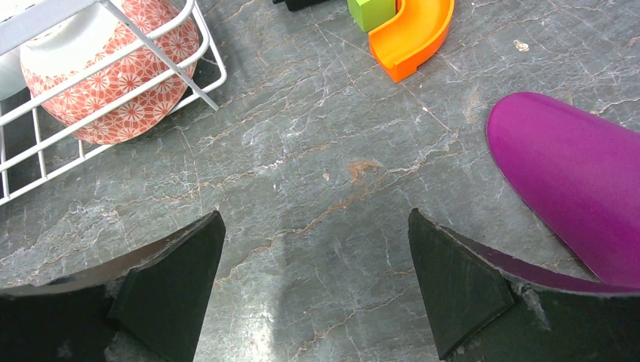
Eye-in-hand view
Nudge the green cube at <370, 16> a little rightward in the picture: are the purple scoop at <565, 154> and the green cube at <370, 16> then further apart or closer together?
Closer together
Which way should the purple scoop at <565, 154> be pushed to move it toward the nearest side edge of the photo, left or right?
Right
